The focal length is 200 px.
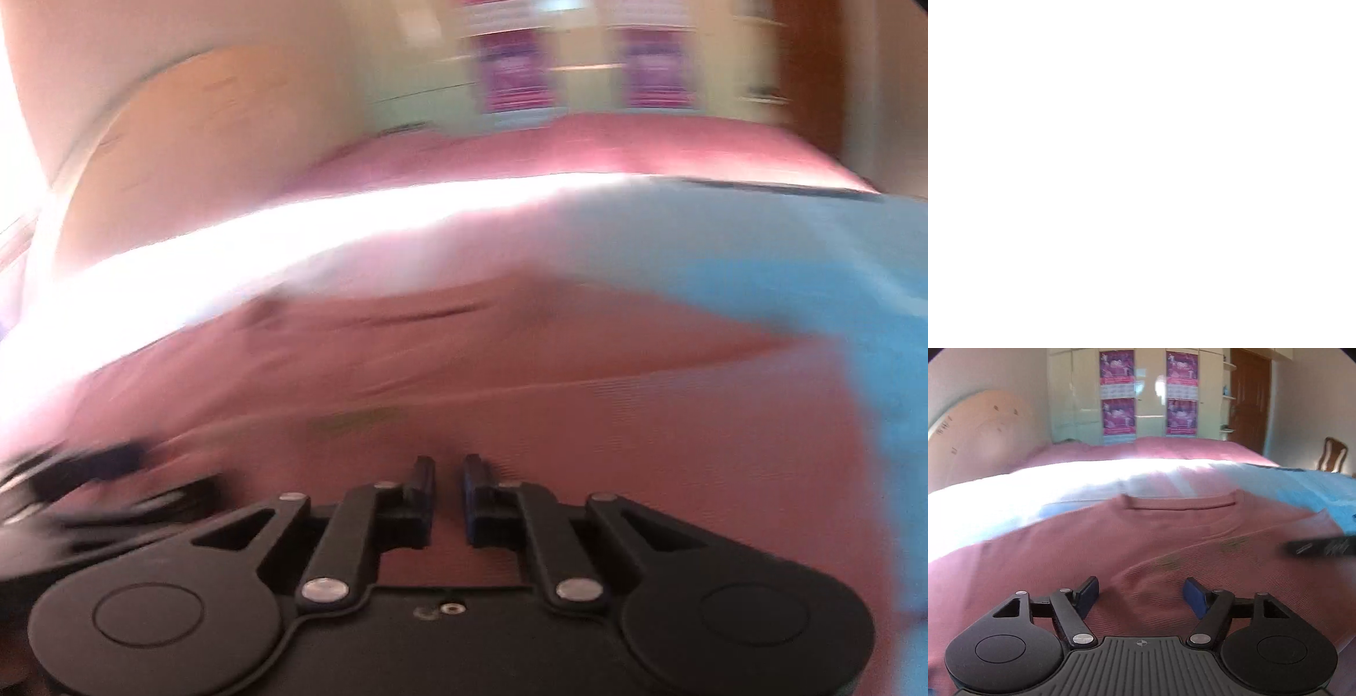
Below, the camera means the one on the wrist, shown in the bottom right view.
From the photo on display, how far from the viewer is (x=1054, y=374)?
1526mm

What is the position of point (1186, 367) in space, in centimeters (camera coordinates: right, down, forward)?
(50.9, -197.5, 171.5)

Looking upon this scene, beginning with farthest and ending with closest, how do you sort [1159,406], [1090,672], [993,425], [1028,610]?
[1159,406] → [993,425] → [1028,610] → [1090,672]

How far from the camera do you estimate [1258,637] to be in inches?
2.25

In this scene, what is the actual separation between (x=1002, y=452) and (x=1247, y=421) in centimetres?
337.3

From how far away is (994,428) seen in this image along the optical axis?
82.6 cm

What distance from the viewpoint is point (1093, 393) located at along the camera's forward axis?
5.841ft

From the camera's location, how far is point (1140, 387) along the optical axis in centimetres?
183.2

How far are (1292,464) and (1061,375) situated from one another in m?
3.507

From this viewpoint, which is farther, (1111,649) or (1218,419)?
(1218,419)

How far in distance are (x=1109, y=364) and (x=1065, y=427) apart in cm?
92.7

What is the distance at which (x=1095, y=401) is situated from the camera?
6.052ft

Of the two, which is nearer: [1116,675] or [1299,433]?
[1116,675]

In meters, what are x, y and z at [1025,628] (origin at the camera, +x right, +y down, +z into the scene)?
(-0.047, 0.038, 0.062)

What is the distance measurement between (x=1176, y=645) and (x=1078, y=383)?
247.5 centimetres

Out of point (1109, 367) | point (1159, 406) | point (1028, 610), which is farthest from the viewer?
point (1159, 406)

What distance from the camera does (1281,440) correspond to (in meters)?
2.528

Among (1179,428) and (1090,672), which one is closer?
(1090,672)

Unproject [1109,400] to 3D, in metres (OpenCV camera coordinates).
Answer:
(-0.388, -1.513, 1.868)

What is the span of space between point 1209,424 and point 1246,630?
2.739 m

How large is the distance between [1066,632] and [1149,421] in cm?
245.3

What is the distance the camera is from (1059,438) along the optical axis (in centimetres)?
200.1

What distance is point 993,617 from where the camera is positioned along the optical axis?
0.061 m
